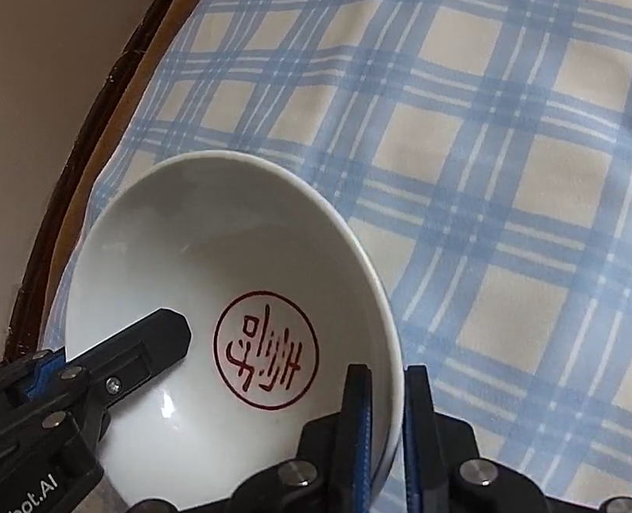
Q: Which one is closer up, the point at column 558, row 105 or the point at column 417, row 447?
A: The point at column 417, row 447
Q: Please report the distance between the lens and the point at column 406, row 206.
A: ~171 mm
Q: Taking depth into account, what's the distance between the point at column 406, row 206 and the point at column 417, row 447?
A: ~101 mm
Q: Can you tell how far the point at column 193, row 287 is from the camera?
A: ~161 mm
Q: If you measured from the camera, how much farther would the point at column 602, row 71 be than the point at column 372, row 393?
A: ~34 mm
